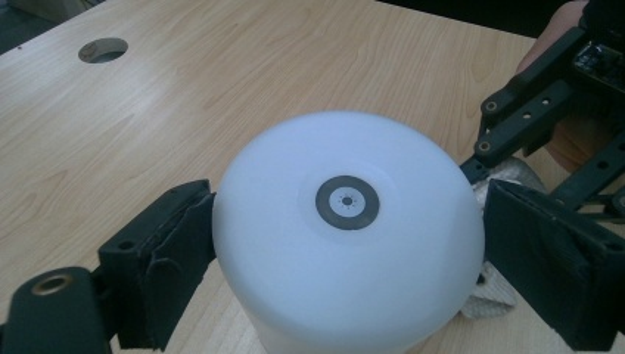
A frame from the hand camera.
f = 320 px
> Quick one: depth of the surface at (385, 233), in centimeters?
7.9
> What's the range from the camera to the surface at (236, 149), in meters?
0.263
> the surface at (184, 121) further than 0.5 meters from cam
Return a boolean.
False
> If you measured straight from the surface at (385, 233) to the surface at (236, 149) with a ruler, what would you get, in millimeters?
204
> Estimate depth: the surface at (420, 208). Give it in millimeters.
83
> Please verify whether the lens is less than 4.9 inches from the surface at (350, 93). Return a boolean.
False
